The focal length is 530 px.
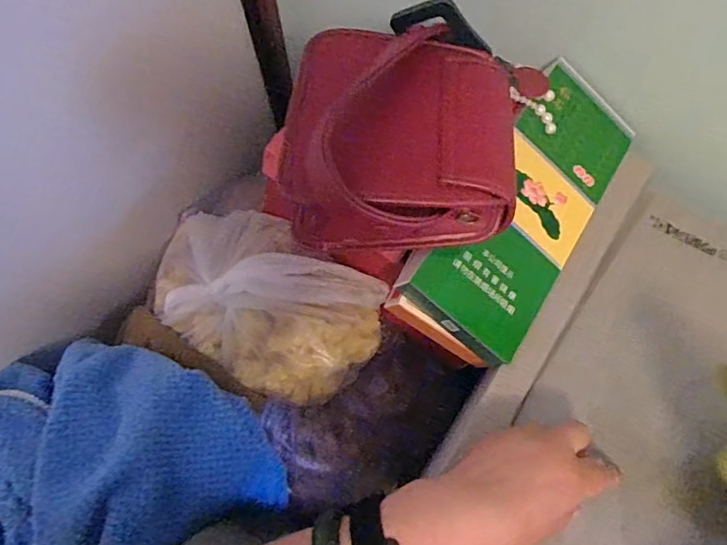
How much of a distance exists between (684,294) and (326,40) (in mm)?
389

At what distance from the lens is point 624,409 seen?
0.439 metres

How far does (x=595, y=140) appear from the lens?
1.670ft

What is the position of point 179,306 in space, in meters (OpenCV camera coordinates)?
(-0.188, 0.035, 0.554)

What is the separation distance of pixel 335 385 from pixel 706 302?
37.0cm

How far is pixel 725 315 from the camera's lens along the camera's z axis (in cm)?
47.3

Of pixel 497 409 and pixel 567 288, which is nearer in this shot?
pixel 497 409

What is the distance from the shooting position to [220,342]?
559 mm

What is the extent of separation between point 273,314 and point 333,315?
6.1 cm

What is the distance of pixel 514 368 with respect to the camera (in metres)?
0.432

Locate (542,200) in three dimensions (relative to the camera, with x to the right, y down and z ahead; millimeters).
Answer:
(159, -64, 472)

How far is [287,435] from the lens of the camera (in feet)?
1.947

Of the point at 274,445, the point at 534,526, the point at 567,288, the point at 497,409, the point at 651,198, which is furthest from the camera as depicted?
the point at 274,445

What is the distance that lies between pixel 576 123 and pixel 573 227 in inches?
4.09

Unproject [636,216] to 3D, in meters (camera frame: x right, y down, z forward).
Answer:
(0.263, -0.054, 0.506)

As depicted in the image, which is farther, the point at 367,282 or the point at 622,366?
the point at 367,282

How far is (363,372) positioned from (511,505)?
11.83 inches

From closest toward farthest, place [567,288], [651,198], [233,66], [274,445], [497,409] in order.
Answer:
[497,409] < [567,288] < [651,198] < [274,445] < [233,66]

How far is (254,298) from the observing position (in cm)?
55.2

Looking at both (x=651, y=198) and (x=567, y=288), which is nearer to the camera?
(x=567, y=288)

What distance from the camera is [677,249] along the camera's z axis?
1.606 feet

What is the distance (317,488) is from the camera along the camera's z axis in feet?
2.020

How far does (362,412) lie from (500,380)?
9.48 inches
